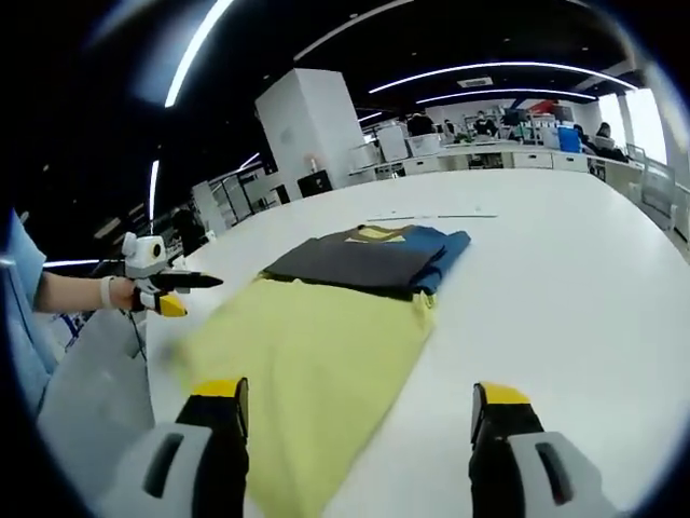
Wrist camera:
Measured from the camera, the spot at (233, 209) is 209.0 inches away.
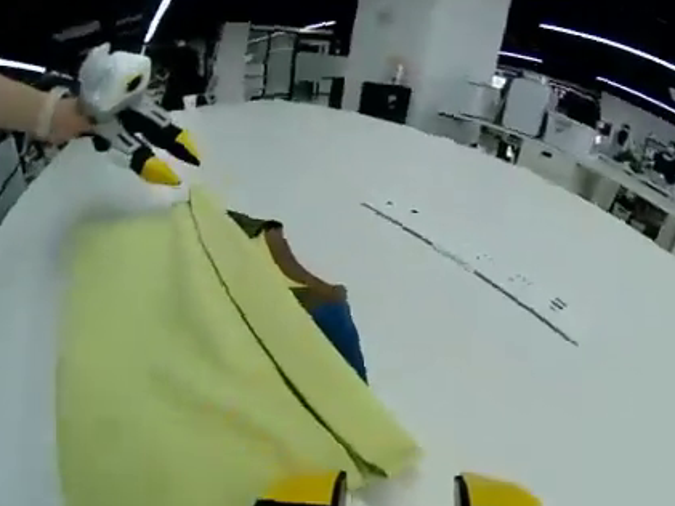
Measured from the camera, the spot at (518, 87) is 73.8 inches away.
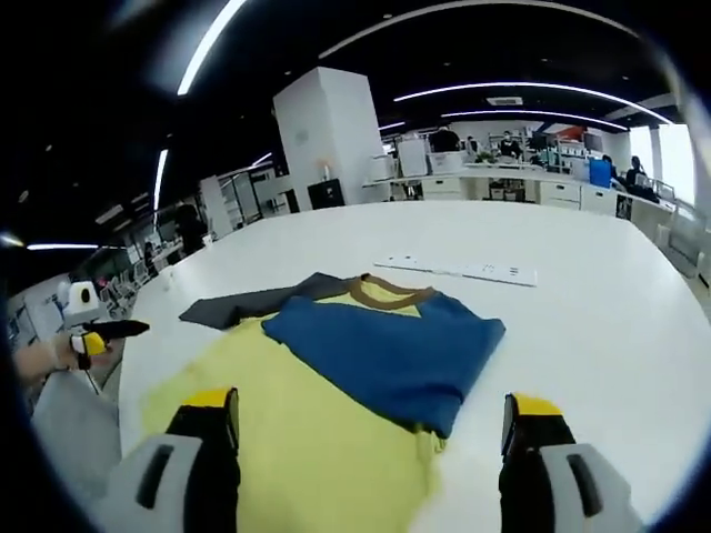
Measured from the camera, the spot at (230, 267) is 27.0 inches away.
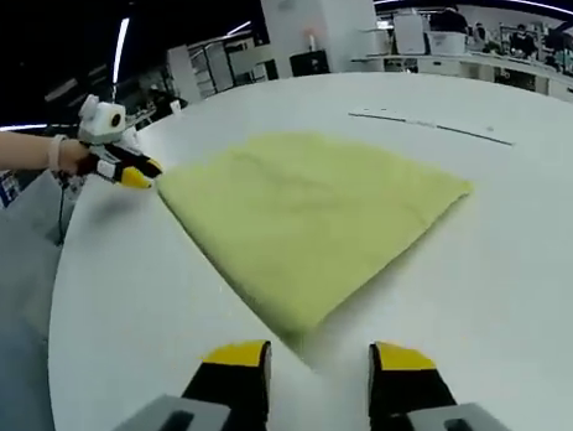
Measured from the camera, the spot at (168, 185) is 14.3 inches away.
